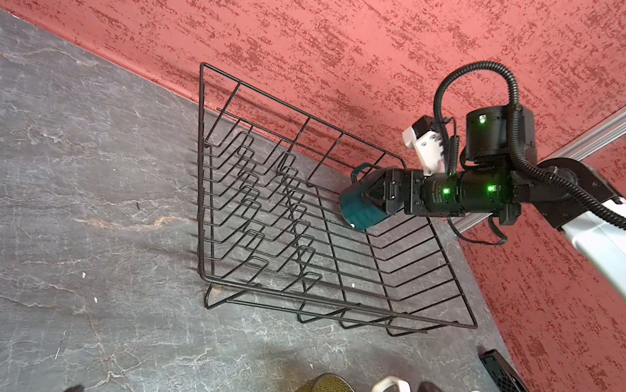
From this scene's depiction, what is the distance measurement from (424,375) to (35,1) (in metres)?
0.850

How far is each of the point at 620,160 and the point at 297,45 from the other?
74.0cm

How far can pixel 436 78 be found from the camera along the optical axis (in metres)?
0.699

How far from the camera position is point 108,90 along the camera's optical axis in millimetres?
481

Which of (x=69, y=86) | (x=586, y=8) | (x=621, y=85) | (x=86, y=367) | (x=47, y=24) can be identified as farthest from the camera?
(x=621, y=85)

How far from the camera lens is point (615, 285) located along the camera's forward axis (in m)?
0.395

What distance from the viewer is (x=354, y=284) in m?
0.602

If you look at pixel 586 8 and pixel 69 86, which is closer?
pixel 69 86

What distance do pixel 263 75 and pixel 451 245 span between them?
64.4cm

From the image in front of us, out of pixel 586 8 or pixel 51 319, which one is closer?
pixel 51 319

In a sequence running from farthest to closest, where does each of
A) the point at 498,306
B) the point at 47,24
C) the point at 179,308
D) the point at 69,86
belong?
the point at 498,306 > the point at 47,24 > the point at 69,86 > the point at 179,308

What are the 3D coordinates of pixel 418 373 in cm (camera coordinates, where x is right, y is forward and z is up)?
(17.0, 58.0, -27.7)

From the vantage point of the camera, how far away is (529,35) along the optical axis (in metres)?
0.672

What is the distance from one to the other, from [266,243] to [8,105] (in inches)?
15.39

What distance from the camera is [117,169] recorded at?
16.28 inches

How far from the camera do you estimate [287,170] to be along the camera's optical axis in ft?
2.163

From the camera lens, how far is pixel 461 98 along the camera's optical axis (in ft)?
2.457

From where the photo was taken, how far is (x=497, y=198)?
473mm

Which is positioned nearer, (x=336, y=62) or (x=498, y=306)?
(x=336, y=62)

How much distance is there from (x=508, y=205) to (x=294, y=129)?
0.408m

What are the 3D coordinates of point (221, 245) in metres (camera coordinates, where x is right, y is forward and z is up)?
(-0.132, 0.458, -0.067)

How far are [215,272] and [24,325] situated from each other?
21.7 centimetres

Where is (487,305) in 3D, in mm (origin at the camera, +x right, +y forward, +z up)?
(438, 945, -269)
